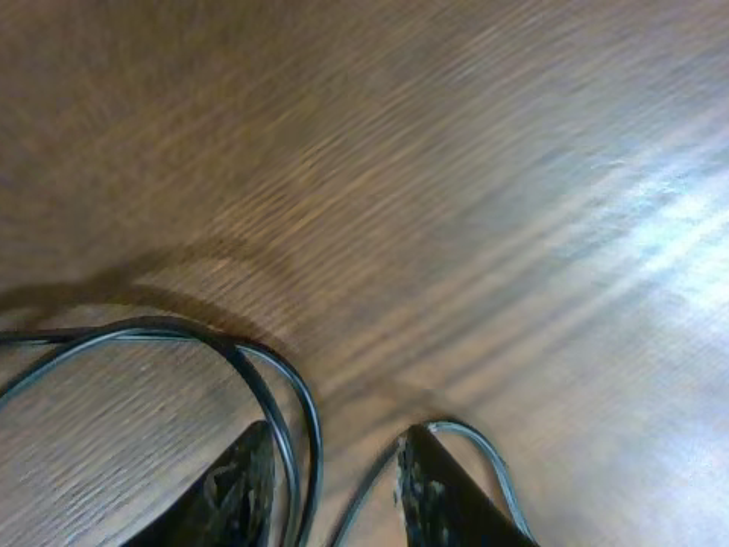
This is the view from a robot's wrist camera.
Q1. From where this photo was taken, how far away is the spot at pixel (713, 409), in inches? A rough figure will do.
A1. 6 inches.

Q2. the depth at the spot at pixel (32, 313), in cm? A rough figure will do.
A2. 11 centimetres.

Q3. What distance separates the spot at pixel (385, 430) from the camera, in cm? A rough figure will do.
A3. 14 centimetres.

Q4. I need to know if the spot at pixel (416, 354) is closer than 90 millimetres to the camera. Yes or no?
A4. No.

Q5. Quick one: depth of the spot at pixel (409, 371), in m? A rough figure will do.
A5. 0.13 metres.

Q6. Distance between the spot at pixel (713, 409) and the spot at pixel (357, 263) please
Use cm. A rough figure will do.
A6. 12 centimetres.

